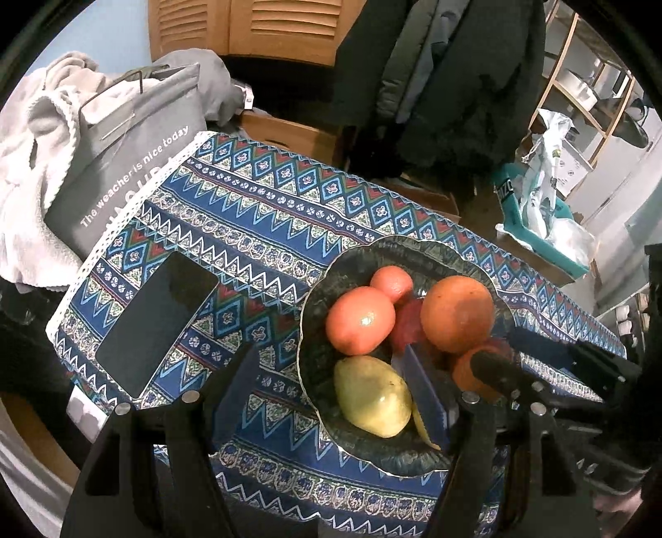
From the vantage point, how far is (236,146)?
1.072ft

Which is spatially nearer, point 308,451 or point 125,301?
point 308,451

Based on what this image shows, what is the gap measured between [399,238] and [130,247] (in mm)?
314

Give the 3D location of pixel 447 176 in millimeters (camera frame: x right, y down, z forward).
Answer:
(356, -311, 664)

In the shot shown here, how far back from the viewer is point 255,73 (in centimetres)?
58.8

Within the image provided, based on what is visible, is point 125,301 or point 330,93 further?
point 330,93

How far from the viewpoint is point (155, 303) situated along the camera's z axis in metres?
0.218

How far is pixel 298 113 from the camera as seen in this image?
66.2 centimetres

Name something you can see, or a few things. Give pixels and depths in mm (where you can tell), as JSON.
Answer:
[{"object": "teal bin", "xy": [538, 231]}, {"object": "grey bag", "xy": [123, 157]}, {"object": "yellow-green mango", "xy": [372, 397], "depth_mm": 175}, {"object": "dark patterned bowl", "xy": [364, 257], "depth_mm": 257}, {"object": "black phone", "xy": [157, 323], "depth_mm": 210}]

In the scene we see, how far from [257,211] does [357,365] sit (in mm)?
216

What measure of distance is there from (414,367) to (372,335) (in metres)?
0.107

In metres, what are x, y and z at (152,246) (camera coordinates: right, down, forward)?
(-0.207, -0.039, 0.244)

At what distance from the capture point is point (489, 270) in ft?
1.030

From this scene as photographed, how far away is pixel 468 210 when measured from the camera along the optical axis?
62.9 centimetres

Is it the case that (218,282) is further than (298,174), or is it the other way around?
(298,174)

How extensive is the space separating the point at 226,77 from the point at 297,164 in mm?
417

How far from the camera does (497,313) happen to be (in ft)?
0.807

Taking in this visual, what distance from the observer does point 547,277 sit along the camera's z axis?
1.642 feet
